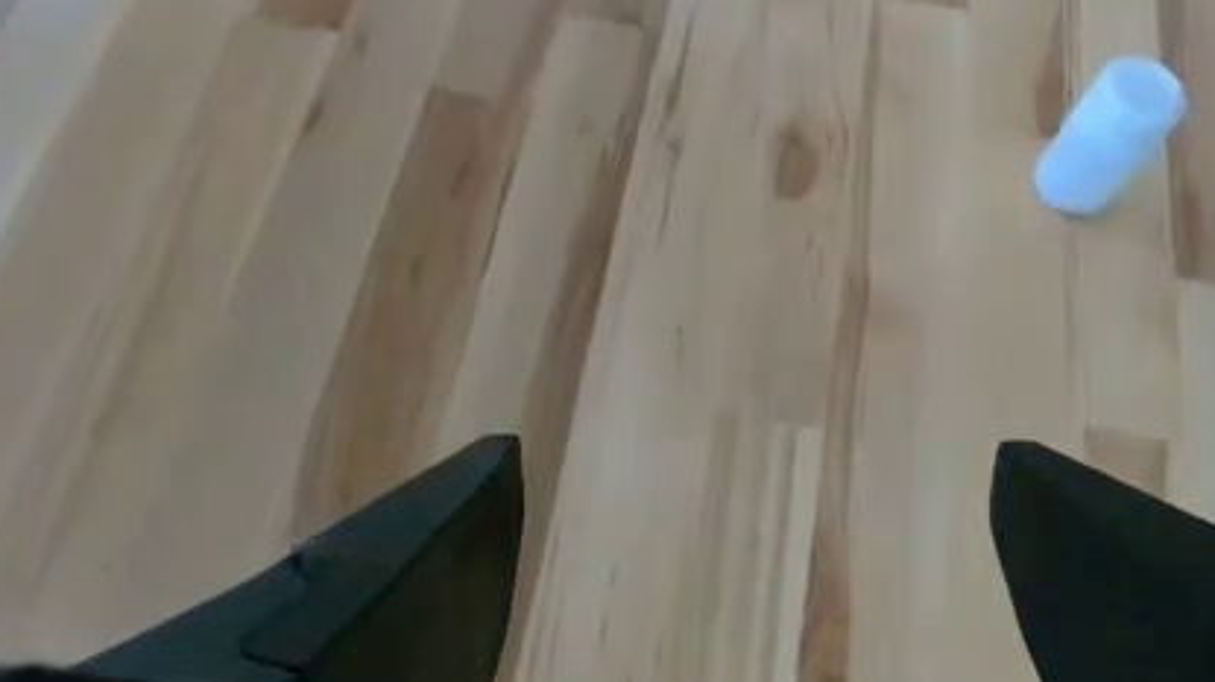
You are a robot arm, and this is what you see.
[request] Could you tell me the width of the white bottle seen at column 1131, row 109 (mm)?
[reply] 33 millimetres
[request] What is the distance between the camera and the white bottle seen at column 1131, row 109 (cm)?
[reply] 33.3 centimetres
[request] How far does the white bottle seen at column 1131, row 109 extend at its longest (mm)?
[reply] 68 millimetres
